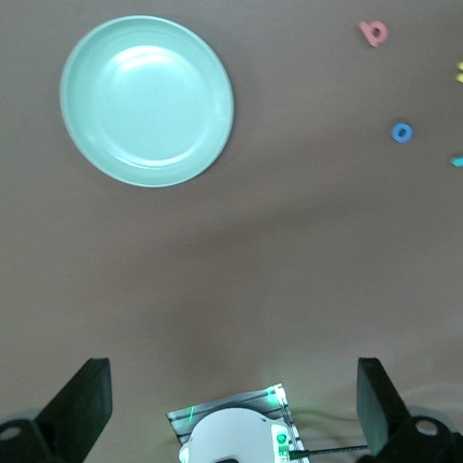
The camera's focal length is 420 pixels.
Quick one: lateral offset from the jaws to the green plate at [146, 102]?
(A) 5 inches to the left (B) 5 inches to the right
(A) 5 inches to the left

My camera shows the green plate; should I move up or down in this frame to point straight at it?
(A) up (B) down
(A) up

Forward distance along the approach axis, fingertips to the green plate?
(A) 14 inches (B) 22 inches
(A) 14 inches

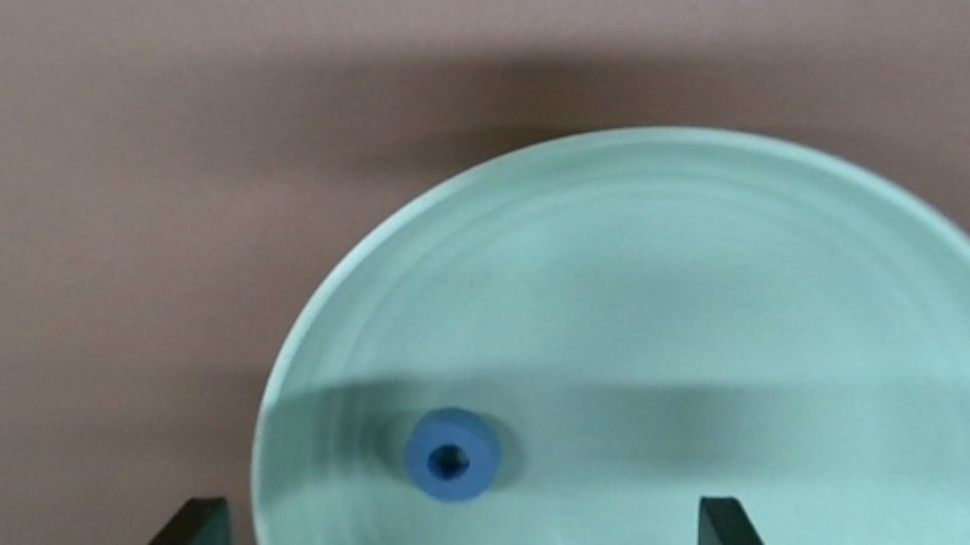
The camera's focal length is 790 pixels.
Quick one: lateral offset from the jaws to the green plate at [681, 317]?
(A) 2 inches to the right (B) 2 inches to the left
(A) 2 inches to the right

My camera shows the green plate; should I move up or down in this frame to point straight at it?
(A) up (B) down
(A) up

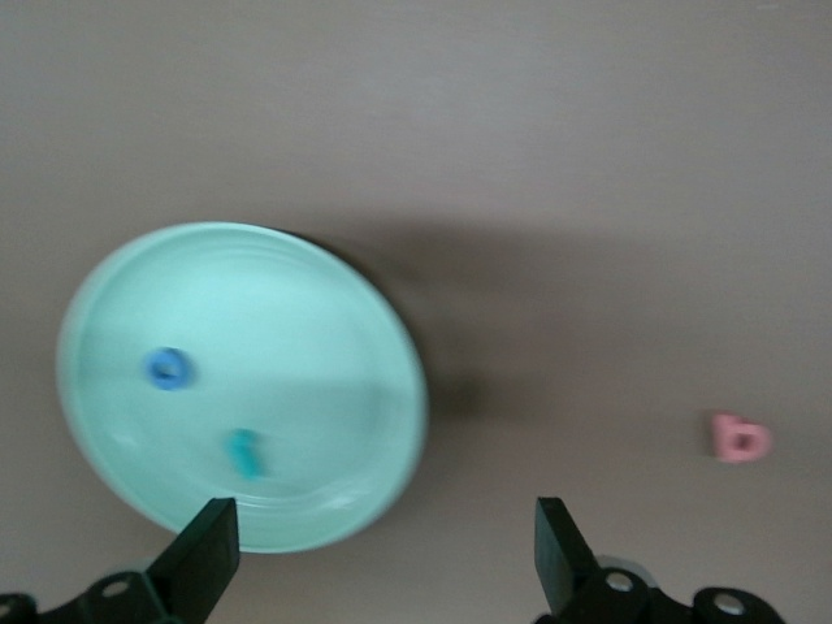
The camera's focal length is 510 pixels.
Quick one: lateral offset from the jaws to the green plate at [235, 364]?
(A) 4 inches to the left (B) 4 inches to the right
(A) 4 inches to the left

My camera shows the green plate; should I move up or down in this frame to point straight at it?
(A) up (B) down
(A) up

